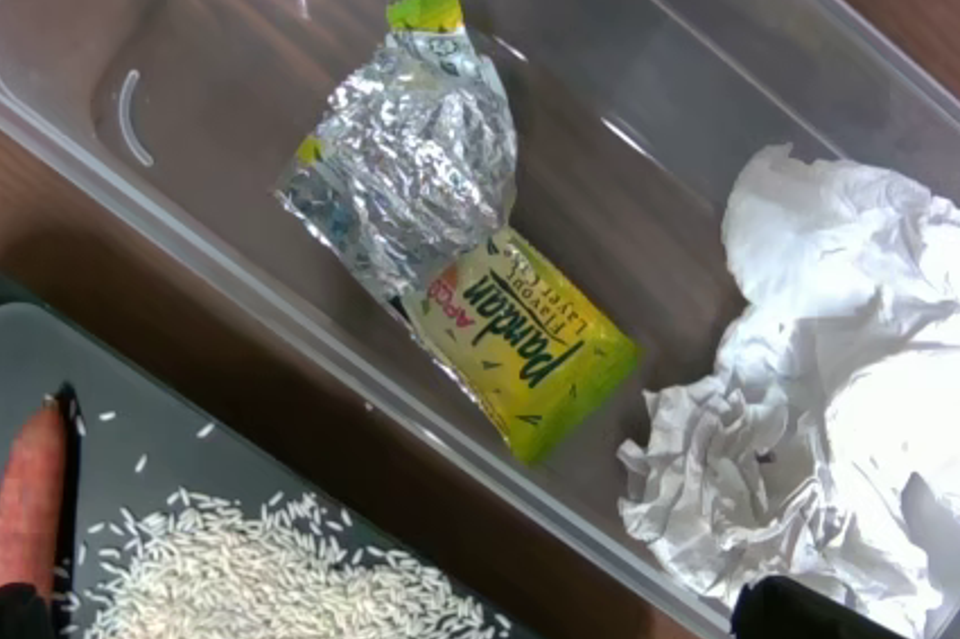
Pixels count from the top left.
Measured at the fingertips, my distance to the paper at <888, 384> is 18.2 centimeters.
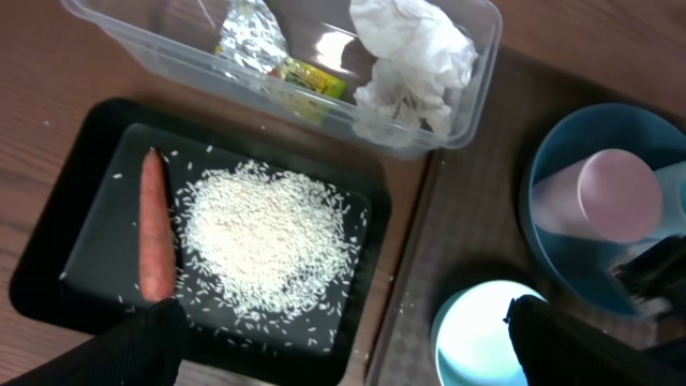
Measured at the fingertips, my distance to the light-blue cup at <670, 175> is 34.9 centimeters.
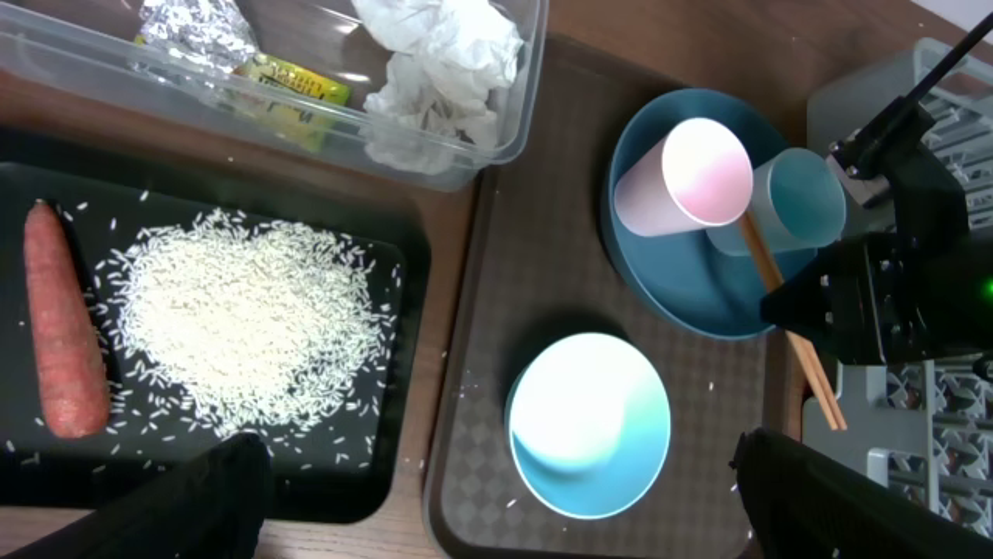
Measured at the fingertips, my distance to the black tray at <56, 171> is 34.5 centimeters.
